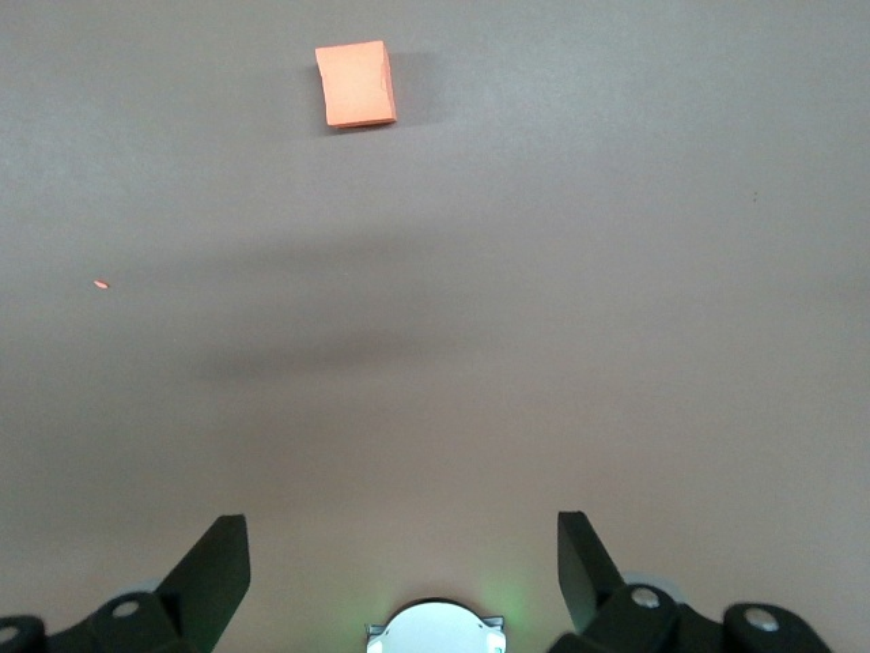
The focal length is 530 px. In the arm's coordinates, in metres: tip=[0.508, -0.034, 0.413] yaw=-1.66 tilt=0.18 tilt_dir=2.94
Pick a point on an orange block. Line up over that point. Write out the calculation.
Orange block: pixel (355, 83)
Where the gripper would land: (431, 271)
Offset right in the image: about -0.064 m
Offset up in the image: about 0.176 m
Image right, in the arm's axes = (cos(yaw), sin(yaw)) = (cos(-1.66), sin(-1.66)) = (-0.089, -0.996)
Image up, in the arm's axes = (-sin(yaw), cos(yaw)) = (0.996, -0.089)
Move = offset right * image right + offset up * image up = -0.064 * (-0.089, -0.996) + 0.176 * (0.996, -0.089) = (0.181, 0.048) m
New position = tip + move = (0.508, -0.034) + (0.181, 0.048) = (0.689, 0.014) m
Length of the move = sqrt(0.181^2 + 0.048^2) = 0.187 m
Lined up already (within 0.02 m)? 0.187 >= 0.02, so no
